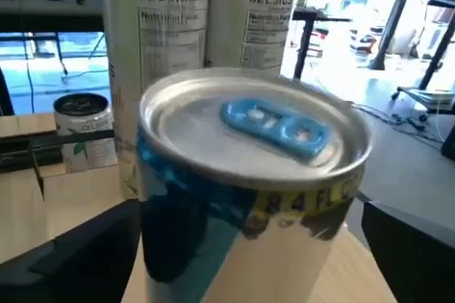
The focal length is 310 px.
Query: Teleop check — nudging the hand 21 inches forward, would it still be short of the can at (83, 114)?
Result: No
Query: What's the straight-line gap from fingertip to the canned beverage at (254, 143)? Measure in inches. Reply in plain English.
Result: I'd put it at 1.9 inches.
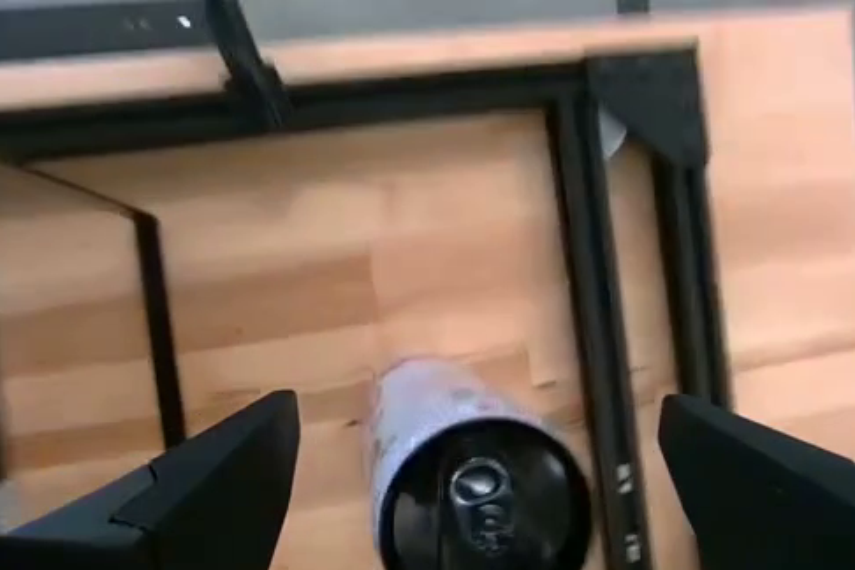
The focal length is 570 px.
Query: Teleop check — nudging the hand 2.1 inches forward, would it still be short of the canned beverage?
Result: No
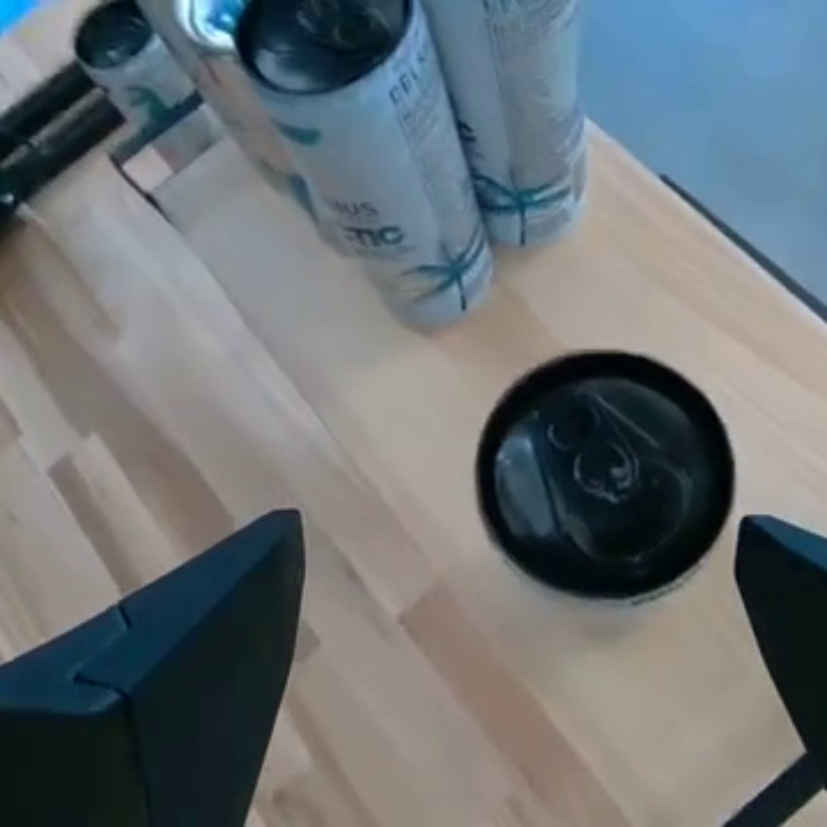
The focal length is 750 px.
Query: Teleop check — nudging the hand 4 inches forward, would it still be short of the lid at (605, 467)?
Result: No
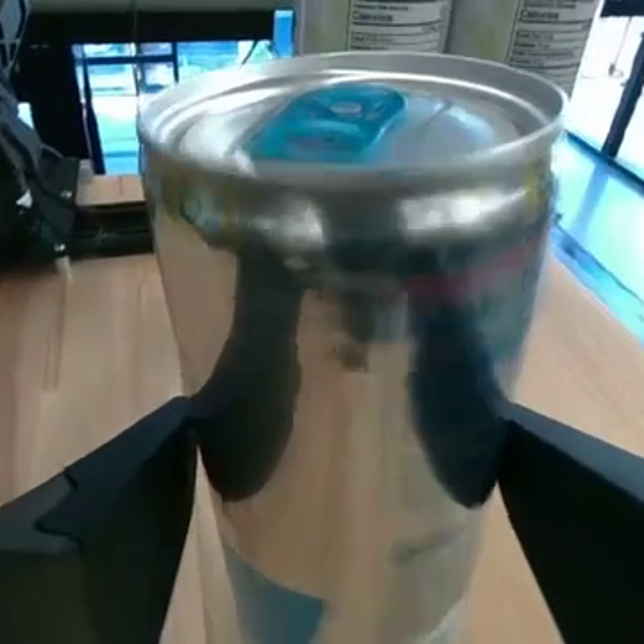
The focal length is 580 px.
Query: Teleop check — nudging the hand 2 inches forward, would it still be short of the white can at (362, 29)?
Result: Yes
